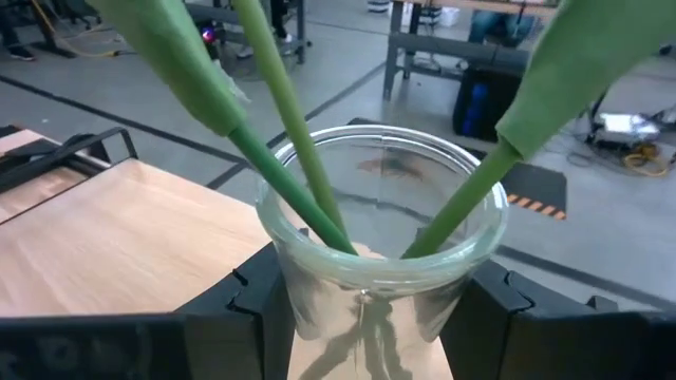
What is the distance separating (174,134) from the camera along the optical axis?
2.327m

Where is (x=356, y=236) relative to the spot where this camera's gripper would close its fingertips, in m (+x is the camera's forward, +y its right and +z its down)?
(0.020, -0.003, 0.000)

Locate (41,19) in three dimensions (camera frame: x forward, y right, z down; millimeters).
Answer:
(3378, -2914, -1659)

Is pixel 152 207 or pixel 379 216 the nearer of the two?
pixel 379 216

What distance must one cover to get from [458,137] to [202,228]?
2439mm

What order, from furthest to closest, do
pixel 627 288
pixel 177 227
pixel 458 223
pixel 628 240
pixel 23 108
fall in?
pixel 23 108 > pixel 628 240 > pixel 627 288 > pixel 177 227 > pixel 458 223

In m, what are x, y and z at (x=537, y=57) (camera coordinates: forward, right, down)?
(0.059, 0.035, -0.023)

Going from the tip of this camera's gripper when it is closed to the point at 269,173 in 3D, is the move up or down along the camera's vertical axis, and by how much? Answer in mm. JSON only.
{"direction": "up", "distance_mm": 21}

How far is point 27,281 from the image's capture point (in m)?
0.221

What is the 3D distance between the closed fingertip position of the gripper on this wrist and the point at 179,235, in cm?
19.9

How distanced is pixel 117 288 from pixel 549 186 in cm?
233.6

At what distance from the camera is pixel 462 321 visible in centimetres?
7.7

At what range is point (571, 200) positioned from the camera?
1969mm

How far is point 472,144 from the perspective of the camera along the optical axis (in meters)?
2.405

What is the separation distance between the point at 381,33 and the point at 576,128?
283.2cm

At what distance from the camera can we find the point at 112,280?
0.224 metres

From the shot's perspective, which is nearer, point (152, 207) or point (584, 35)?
point (584, 35)

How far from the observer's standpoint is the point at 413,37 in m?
2.652

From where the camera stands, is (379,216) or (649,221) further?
(649,221)

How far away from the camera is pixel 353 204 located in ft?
0.399

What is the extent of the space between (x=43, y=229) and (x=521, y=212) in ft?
6.634

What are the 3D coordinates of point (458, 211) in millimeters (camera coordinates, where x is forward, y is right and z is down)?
(73, 26, 5)

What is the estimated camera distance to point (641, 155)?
2364 millimetres

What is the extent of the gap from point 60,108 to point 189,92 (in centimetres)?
331.3

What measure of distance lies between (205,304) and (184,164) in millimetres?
2228

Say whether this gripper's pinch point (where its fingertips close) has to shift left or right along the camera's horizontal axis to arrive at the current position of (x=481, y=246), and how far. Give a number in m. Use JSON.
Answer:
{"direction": "right", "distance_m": 0.018}

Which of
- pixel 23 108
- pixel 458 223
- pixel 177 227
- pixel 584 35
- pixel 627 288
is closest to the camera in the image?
pixel 584 35
